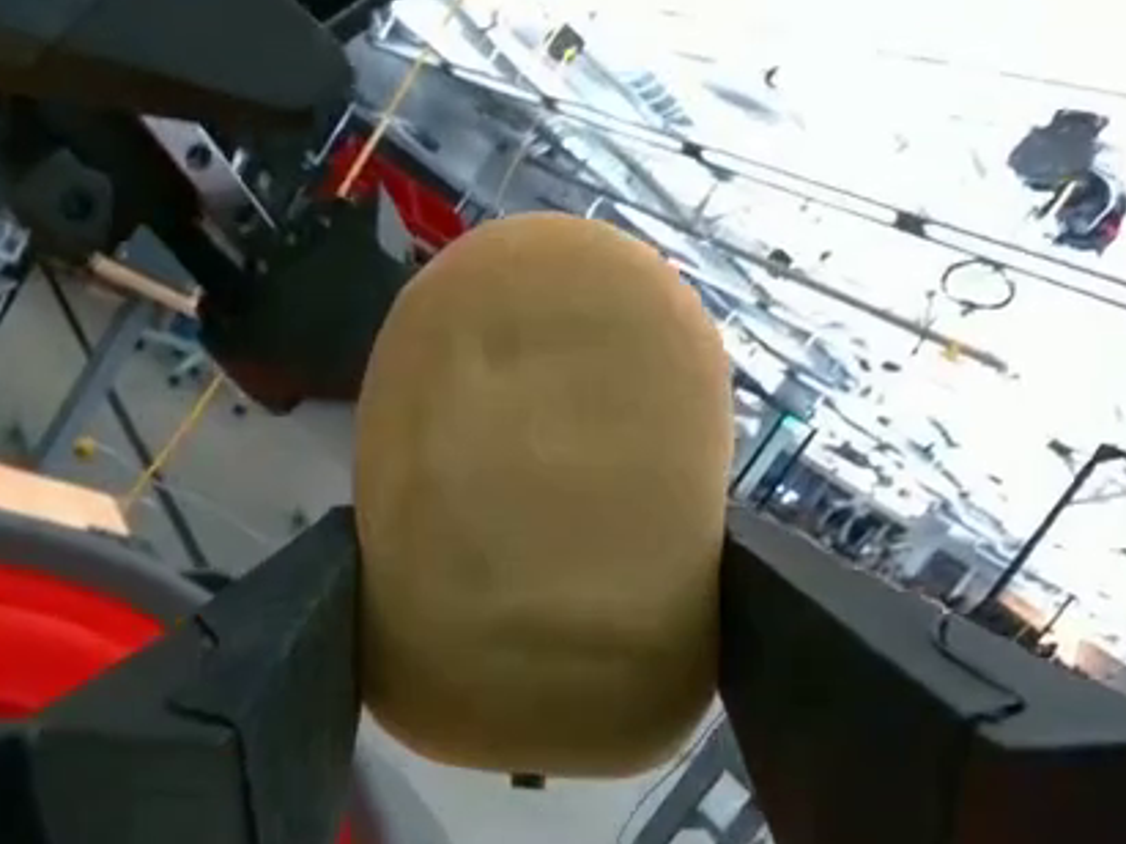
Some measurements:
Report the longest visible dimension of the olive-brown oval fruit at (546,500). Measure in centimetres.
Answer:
5.9
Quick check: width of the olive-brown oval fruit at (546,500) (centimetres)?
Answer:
3.9
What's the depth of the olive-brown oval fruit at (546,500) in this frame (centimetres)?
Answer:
9.0
